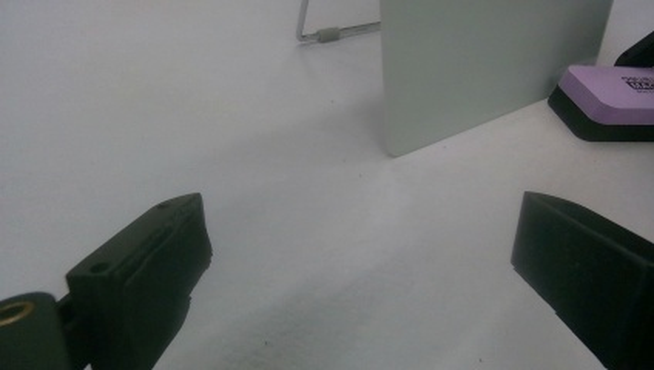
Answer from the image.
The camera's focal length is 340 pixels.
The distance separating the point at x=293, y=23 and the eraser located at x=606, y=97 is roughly 9.6 in.
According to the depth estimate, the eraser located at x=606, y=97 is 8.2 in from the camera.
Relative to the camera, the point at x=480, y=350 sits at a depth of 5.1 in.
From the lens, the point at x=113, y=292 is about 2.0 in away.
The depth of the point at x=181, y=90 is 8.8 in.
